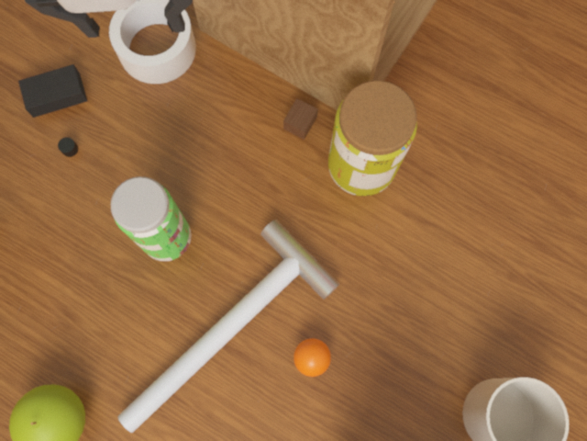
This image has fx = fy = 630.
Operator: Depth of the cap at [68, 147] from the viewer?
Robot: 798 mm
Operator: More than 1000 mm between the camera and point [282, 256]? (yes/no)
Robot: No
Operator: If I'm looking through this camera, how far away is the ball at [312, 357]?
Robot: 708 mm
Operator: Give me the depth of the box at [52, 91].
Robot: 805 mm
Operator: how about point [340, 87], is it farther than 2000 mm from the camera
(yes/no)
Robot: No
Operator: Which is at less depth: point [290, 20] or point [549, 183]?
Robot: Point [290, 20]
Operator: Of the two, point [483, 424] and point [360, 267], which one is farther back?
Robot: Point [360, 267]
